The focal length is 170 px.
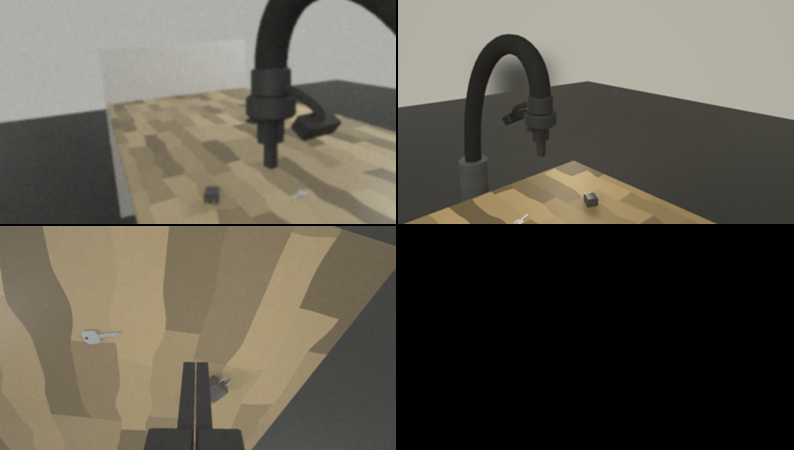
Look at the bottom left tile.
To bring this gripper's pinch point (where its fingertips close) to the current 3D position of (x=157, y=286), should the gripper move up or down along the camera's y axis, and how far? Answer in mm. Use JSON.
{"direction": "up", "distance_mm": 81}

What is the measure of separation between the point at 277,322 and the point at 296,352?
0.220 ft

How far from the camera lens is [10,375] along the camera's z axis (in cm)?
25.6

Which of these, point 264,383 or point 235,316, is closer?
point 235,316

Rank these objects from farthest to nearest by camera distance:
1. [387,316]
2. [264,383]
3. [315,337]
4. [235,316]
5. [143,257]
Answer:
[387,316]
[264,383]
[315,337]
[235,316]
[143,257]

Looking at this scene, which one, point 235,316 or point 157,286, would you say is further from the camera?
point 235,316

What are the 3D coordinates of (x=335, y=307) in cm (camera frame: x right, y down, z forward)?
(17.8, -4.0, 22.0)

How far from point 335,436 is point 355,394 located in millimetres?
715

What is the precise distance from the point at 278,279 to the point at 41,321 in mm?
294

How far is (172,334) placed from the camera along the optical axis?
23.1 centimetres

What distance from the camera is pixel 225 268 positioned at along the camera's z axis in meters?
0.188

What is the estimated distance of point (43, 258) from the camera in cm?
17.5

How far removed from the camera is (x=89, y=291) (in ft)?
0.638

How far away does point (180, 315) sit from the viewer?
0.216 meters

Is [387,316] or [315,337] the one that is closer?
[315,337]

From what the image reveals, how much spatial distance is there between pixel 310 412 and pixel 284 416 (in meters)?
0.240

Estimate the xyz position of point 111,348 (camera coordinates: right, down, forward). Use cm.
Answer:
(-12.1, 1.5, 23.8)

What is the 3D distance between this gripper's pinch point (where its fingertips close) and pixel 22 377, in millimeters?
306

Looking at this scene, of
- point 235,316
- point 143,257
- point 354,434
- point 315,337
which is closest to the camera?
point 143,257

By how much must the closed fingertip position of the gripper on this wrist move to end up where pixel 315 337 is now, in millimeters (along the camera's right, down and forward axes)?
(170, -23, 131)

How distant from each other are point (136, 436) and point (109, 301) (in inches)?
11.86

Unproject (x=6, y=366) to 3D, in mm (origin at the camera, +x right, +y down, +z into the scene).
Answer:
(-279, 41, 247)

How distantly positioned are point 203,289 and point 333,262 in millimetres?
147

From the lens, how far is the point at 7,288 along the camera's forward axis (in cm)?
18.8

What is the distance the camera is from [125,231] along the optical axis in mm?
165

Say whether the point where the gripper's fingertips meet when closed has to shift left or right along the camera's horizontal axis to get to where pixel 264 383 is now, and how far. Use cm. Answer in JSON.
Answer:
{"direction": "right", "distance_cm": 11.7}

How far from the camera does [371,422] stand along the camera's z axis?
1.734 meters
